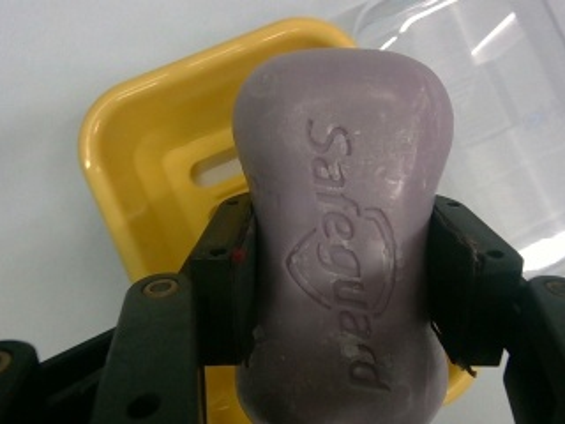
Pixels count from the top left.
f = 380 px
Find the depth of the spot at (534, 368). In mm, please. A rough figure will do. Say it as you would aloud. Sixty-one millimetres.
How far off is the yellow soap dish at (159, 166) from whoever took this picture? In mm, please. A rough figure will do. Say it as you would aloud. One hundred forty-one millimetres.
Which one's further back, the spot at (445, 311) or the spot at (472, 126)? The spot at (472, 126).
Estimate the true distance between the yellow soap dish at (159, 166) and the spot at (332, 315). In mm, please. A rough figure will do. Say it as you would aloud. Ninety-four millimetres.
